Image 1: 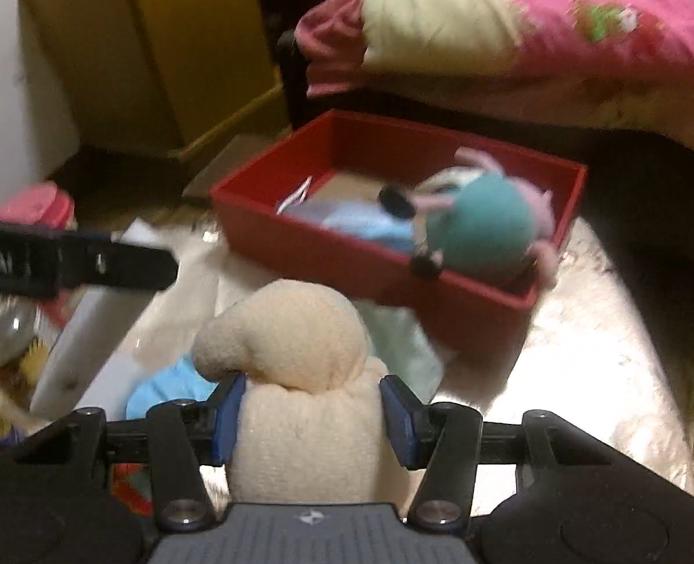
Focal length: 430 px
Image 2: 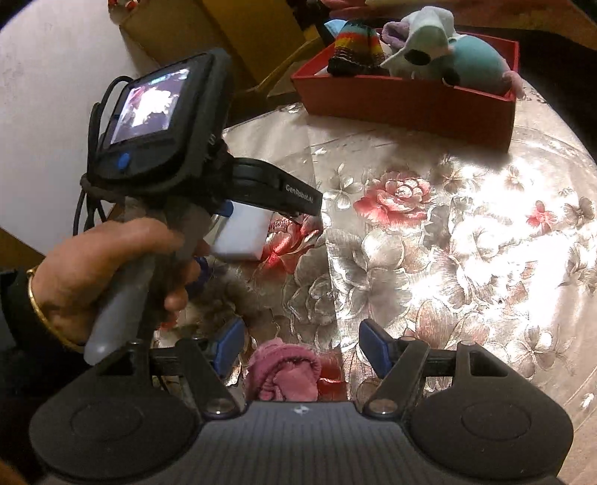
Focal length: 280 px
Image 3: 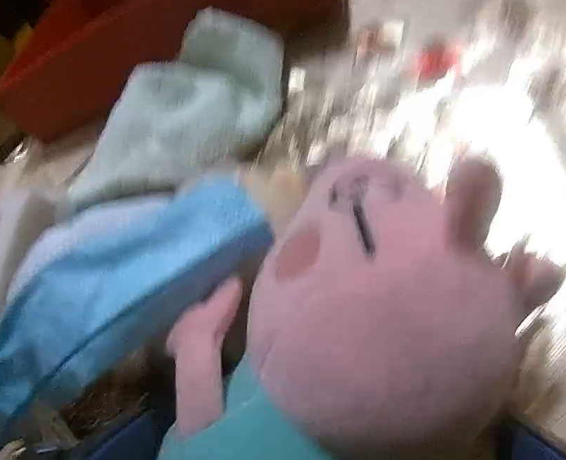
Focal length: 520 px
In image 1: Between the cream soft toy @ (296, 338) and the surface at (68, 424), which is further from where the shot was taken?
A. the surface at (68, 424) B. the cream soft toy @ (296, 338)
B
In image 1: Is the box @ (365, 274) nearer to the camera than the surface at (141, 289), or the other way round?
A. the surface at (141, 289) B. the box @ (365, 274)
A
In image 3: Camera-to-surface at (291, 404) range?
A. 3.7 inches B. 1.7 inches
A
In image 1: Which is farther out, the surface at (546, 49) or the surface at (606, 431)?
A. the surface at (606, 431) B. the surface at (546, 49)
B
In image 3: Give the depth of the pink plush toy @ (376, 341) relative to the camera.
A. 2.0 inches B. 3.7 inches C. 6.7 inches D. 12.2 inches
B
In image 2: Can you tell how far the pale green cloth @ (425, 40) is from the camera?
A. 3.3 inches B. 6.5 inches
B
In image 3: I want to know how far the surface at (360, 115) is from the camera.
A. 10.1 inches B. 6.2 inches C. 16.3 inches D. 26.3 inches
A
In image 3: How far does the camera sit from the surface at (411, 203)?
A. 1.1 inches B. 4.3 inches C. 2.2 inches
B
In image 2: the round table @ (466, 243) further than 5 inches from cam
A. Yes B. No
A
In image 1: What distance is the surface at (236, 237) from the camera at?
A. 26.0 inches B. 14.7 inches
B
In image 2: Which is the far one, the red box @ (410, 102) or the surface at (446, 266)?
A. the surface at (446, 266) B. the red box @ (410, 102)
B
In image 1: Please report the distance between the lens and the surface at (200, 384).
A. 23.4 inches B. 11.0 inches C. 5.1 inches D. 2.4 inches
B
